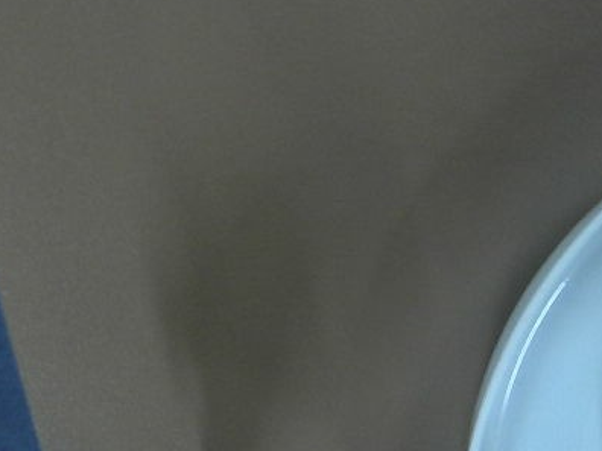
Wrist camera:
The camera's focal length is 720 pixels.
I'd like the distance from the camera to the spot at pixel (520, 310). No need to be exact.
It's roughly 17 cm from the lens.

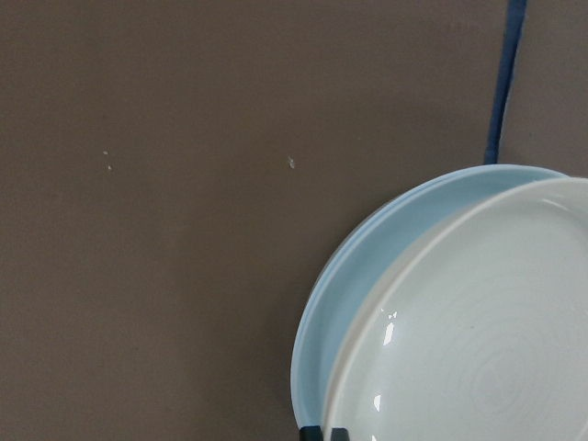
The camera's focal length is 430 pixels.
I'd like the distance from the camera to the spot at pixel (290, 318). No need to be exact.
It's roughly 21 cm from the lens.

